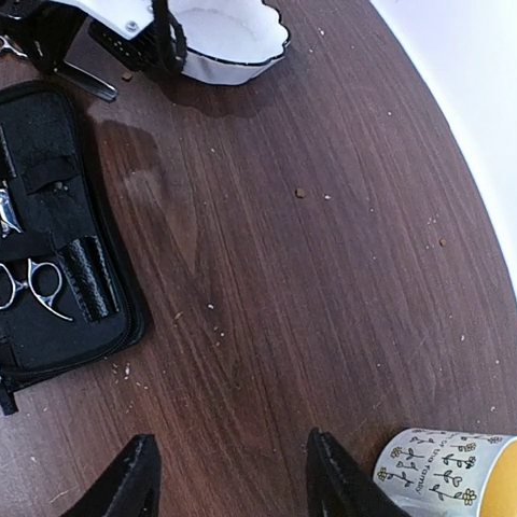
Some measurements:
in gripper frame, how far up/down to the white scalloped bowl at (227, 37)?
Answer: up 163 millimeters
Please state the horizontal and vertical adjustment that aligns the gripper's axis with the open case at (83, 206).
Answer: left 101 millimeters, up 24 millimeters
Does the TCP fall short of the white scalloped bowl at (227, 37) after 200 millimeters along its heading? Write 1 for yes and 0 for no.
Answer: 1
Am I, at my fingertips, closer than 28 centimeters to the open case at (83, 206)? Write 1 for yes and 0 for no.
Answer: 1
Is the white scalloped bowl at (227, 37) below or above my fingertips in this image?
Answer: above
